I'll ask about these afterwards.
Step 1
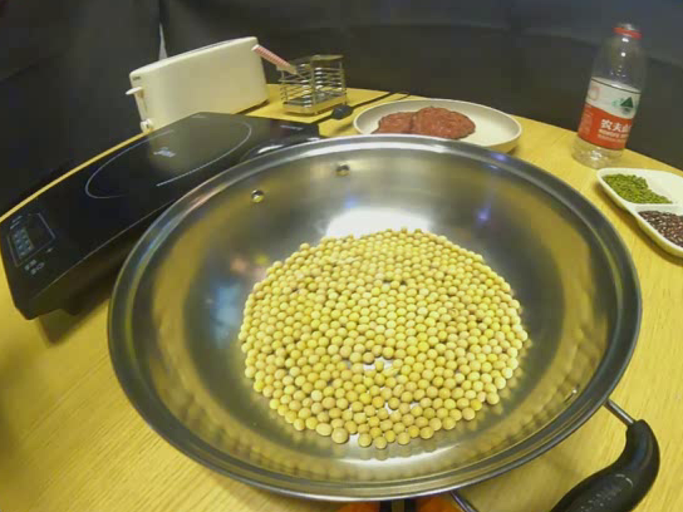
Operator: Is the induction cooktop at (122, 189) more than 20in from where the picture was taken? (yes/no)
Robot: No.
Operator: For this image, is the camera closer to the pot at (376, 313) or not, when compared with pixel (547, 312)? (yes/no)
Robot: No.
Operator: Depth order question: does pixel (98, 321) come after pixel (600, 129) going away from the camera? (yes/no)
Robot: No.
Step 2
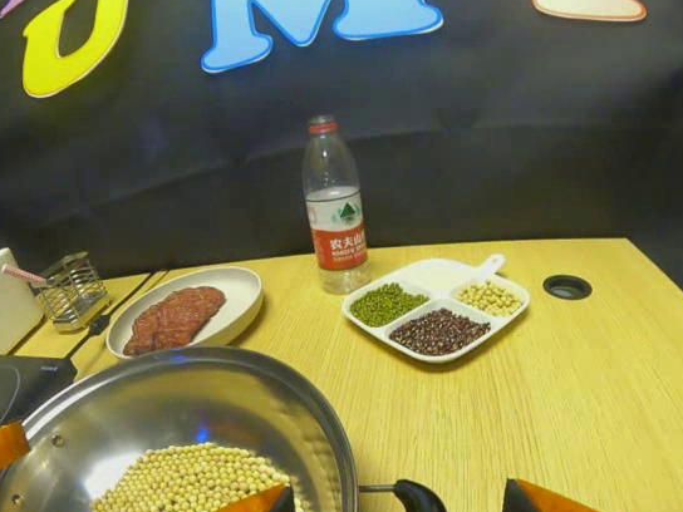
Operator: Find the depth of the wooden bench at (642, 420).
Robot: Around 7.9in.
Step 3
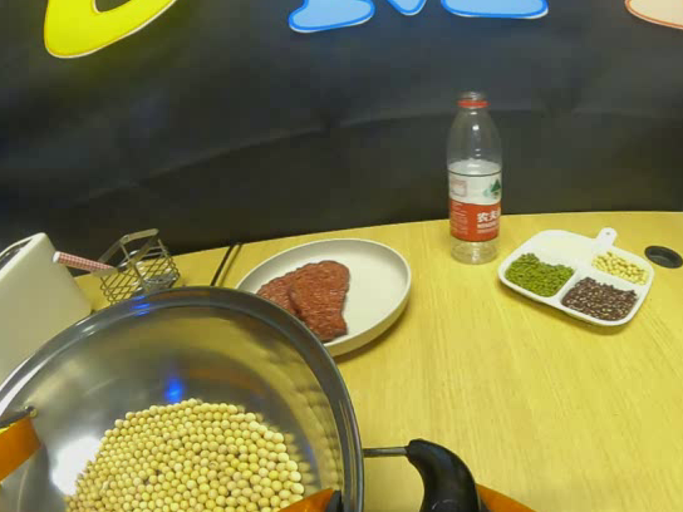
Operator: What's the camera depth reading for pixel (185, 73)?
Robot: Around 19.6in.
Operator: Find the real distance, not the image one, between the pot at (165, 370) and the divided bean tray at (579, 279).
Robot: Around 16.0in.
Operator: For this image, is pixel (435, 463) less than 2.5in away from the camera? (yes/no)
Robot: No.
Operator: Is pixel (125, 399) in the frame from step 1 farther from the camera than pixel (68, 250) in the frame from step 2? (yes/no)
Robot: No.
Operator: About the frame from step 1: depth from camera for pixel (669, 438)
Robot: Around 5.7in.
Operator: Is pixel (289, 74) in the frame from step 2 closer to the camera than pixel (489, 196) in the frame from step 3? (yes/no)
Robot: No.
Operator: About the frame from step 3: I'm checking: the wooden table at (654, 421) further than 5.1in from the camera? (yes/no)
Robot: Yes.
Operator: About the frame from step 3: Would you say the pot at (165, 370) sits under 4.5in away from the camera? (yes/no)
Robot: No.
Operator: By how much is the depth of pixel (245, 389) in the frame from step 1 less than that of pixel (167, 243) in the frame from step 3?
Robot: 18.2in.
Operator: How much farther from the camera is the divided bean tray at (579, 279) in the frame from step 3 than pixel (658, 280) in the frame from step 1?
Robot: 5.2in.
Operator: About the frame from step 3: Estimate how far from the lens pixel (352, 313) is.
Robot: Around 16.7in.
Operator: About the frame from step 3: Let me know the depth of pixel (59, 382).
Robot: Around 8.6in.
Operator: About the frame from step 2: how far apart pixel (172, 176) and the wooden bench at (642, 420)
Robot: Around 27.1in.
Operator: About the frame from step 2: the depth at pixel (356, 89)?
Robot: Around 19.9in.
